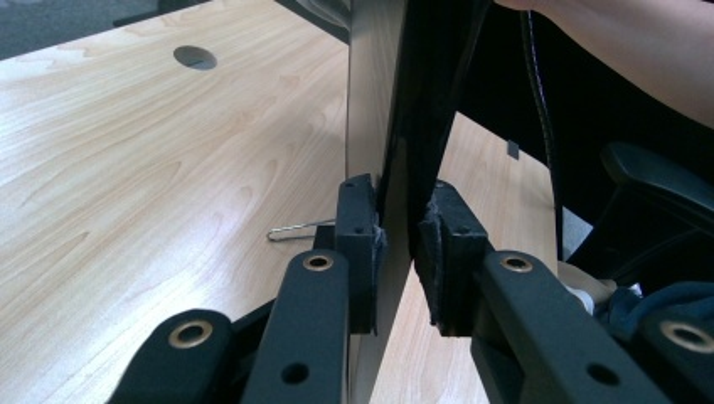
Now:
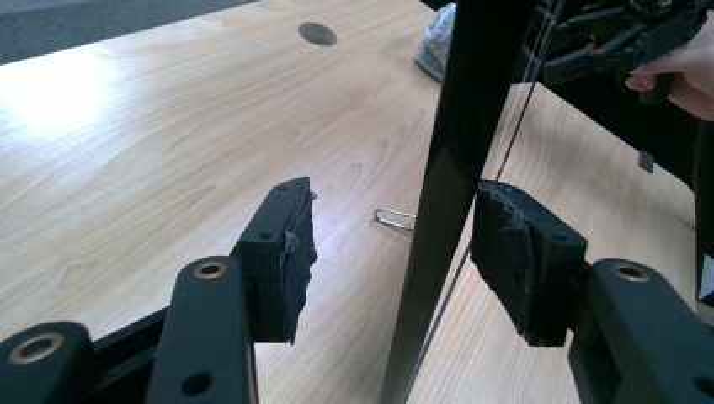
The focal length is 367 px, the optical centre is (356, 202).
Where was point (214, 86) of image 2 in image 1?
[79, 123]
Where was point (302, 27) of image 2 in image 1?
[177, 52]
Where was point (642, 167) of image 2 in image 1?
[510, 155]
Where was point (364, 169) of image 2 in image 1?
[255, 191]
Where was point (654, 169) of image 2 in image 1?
[519, 155]
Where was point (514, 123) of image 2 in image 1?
hidden
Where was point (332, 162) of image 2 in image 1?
[220, 189]
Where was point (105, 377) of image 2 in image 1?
on the gripper
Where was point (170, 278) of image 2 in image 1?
[42, 341]
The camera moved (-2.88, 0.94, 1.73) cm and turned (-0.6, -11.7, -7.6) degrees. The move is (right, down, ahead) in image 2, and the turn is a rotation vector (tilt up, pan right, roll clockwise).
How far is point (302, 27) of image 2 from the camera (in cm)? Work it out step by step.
Same point in image 1: (177, 52)
Lens distortion: small
With the camera's turn undone = (177, 52) rotated by (0.6, 11.7, 7.6) degrees = (281, 42)
Shift in x = 281 - 302 = -21 px
Pixels from centre = 281 - 356 = -75 px
Depth = (focal length * move right - pixels from centre * move ahead) / shift = (367 * (-2.88) - (-75) * 1.73) / (-21) = (-1056.96 - (-129.75)) / (-21) = -927.21 / (-21) = 44.2 cm
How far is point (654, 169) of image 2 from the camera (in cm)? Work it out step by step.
Same point in image 1: (519, 155)
Lens distortion: small
With the camera's turn undone = (519, 155) rotated by (0.6, 11.7, 7.6) degrees = (625, 175)
Shift in x = 625 - 654 = -29 px
Pixels from centre = 625 - 356 = 269 px
Depth = (focal length * move right - pixels from centre * move ahead) / shift = (367 * (-2.88) - 269 * 1.73) / (-29) = (-1056.96 - 465.37) / (-29) = -1522.33 / (-29) = 52.5 cm
